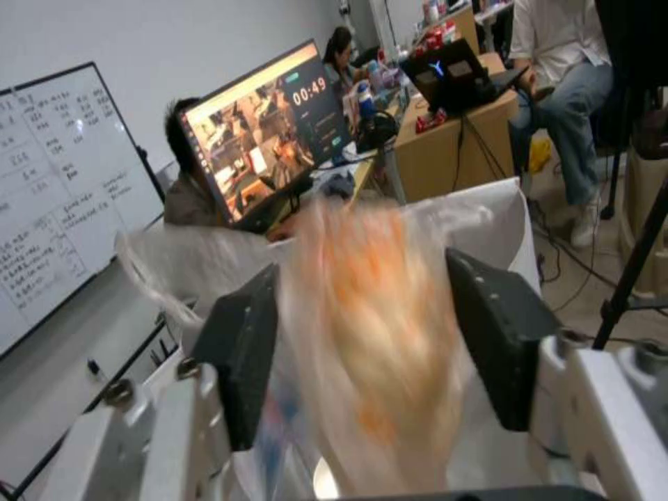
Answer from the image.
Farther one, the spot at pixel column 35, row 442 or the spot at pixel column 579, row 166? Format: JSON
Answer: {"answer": "spot at pixel column 35, row 442"}
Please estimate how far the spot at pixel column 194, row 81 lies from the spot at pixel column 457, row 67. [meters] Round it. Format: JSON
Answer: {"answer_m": 2.3}
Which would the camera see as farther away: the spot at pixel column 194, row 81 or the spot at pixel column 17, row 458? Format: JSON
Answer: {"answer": "spot at pixel column 194, row 81"}
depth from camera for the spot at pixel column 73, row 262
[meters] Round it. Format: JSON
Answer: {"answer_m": 2.0}
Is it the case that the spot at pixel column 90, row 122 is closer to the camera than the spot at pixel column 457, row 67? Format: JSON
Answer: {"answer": false}
